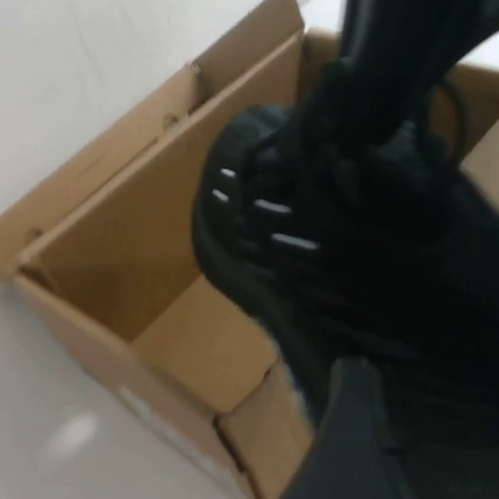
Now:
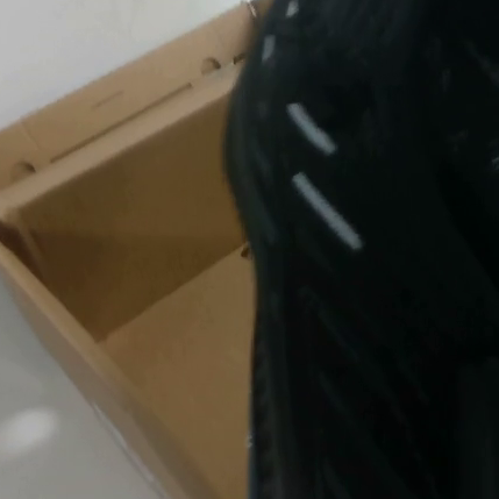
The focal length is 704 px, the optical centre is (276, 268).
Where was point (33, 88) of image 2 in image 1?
[29, 170]
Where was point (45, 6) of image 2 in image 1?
[27, 101]
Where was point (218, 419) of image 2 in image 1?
[223, 388]
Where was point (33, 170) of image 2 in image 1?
[41, 234]
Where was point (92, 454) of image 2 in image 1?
[130, 436]
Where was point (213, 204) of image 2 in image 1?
[188, 226]
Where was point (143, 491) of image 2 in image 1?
[175, 453]
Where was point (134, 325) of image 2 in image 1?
[145, 335]
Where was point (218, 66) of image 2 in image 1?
[176, 120]
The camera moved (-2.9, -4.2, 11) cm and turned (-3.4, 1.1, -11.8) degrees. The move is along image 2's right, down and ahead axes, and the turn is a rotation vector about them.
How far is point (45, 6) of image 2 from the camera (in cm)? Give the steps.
Same point in image 1: (27, 101)
Lens distortion: small
Without the rotation = (27, 101) rotated by (3.4, -1.1, 11.8) degrees = (52, 5)
Disparity in x = 52 - 45 = 7 px, too small to triangulate
Depth by eye ≈ 57.7 cm
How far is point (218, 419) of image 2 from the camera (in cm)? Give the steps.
Same point in image 1: (223, 388)
Lens distortion: small
Without the rotation = (223, 388) rotated by (3.4, -1.1, 11.8) degrees = (191, 331)
Disparity in y = 331 - 419 = -88 px
Pixels from centre = 331 - 268 = 63 px
Depth = (focal length × move down - pixels from centre × move ahead) / disparity = (704 × (-4.2) - 63 × 11) / (-88) = (-2956.8 - 693) / (-88) = -3649.8 / (-88) = 41.5 cm
